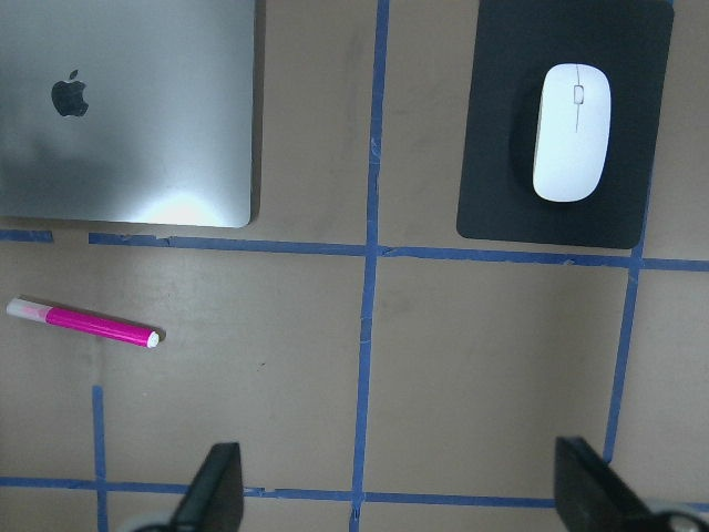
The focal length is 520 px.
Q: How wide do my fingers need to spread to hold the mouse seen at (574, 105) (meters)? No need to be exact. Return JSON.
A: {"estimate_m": 0.06}
